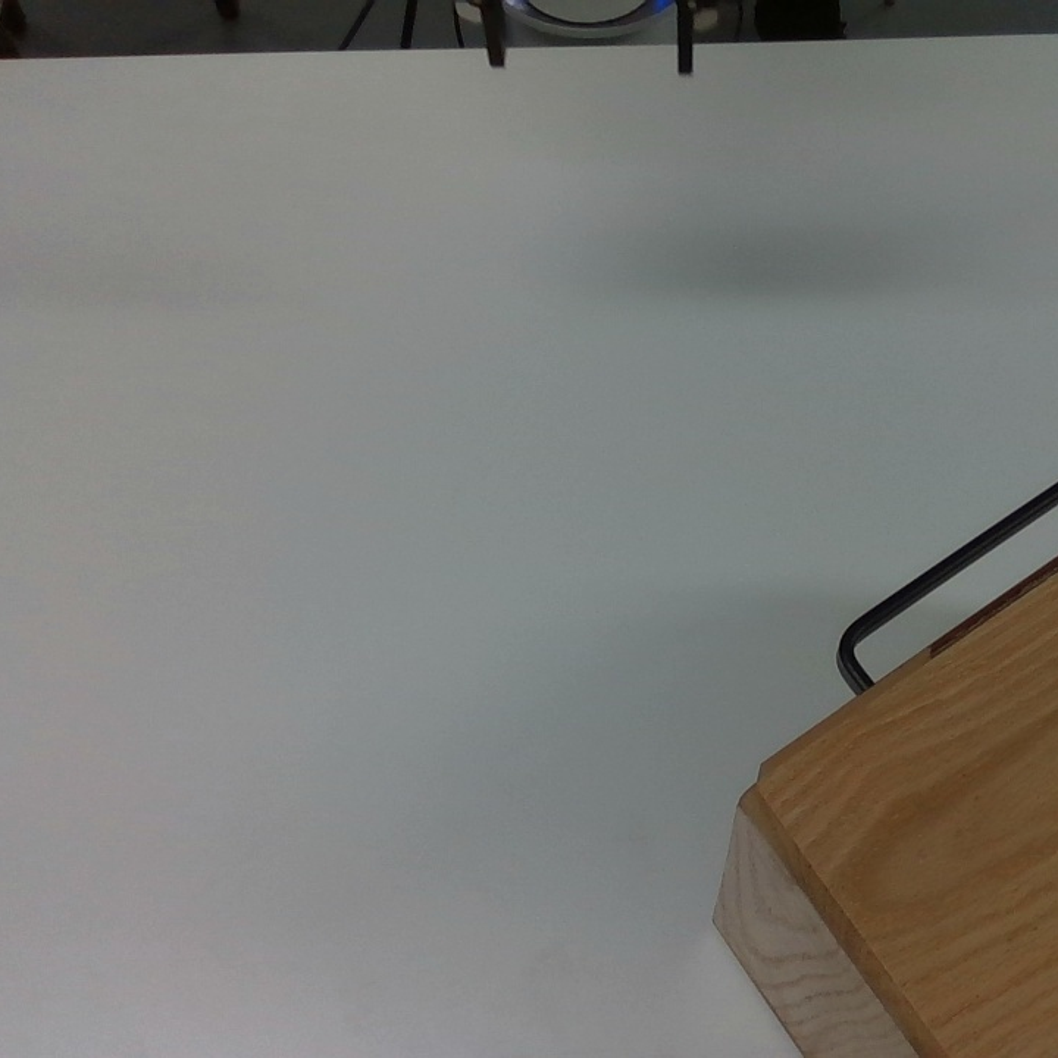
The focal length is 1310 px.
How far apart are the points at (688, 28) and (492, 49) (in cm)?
9.8
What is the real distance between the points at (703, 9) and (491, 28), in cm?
10.4
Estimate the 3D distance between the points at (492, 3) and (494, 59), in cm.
3.2
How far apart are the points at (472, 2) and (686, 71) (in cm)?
10.7
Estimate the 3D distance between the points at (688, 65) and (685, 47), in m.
0.01
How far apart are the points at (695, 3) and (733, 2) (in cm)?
1.8
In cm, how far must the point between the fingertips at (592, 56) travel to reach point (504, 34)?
4.4
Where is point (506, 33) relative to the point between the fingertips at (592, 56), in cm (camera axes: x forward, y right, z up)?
-0.3, -4.3, 1.1
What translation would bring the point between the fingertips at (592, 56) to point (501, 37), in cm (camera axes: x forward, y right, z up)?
-1.3, -4.4, 0.5
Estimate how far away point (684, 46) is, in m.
0.63
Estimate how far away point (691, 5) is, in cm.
60.8
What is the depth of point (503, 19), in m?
0.64
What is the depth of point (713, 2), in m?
0.61
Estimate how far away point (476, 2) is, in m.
0.62
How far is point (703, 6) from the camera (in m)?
0.61
